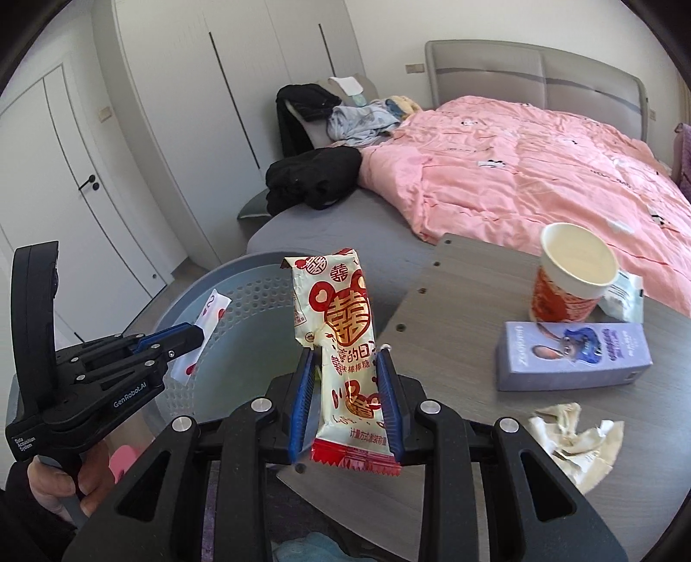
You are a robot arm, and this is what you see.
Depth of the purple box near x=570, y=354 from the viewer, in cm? 13.6 centimeters from the camera.
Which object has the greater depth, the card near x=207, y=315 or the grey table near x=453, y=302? Looks like the grey table.
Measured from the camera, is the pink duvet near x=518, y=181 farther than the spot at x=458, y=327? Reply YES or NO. YES
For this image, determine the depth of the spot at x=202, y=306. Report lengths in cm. About 32.7 centimeters from the camera.
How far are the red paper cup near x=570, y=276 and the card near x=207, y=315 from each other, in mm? roughly 277 millimeters
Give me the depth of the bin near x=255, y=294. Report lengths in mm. Its depth is about 365 millimeters.
